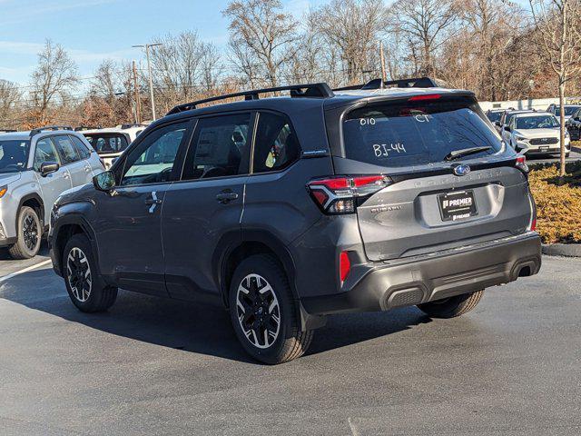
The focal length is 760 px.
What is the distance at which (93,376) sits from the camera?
5.43 metres

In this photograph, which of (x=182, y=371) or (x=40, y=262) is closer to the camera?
(x=182, y=371)

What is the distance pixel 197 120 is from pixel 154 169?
667 millimetres

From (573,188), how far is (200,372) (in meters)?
10.5

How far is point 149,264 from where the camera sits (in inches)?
249

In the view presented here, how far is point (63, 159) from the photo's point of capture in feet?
42.3

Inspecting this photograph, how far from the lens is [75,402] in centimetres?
486

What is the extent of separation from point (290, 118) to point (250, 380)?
180cm

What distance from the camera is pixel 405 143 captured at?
5.01 meters

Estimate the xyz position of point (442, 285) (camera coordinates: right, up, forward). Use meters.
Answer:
(1.00, -0.44, 5.00)

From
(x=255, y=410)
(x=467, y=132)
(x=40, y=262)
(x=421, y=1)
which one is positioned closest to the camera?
(x=255, y=410)

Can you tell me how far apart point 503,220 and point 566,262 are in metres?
3.89

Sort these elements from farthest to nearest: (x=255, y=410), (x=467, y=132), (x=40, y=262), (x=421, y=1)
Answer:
1. (x=421, y=1)
2. (x=40, y=262)
3. (x=467, y=132)
4. (x=255, y=410)

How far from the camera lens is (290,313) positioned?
512 cm

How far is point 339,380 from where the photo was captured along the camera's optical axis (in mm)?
5000

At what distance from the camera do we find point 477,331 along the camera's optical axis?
5961 millimetres

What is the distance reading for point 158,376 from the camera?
5.34m

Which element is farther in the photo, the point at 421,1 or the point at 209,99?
the point at 421,1

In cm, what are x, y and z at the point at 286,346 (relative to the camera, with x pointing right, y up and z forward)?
(-3, -88, 523)

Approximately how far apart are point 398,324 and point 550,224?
4.91 meters

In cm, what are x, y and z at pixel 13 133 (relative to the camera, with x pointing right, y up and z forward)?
(-476, 146, 1303)

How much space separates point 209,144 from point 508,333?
2.74 meters

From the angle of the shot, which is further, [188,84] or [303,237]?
[188,84]
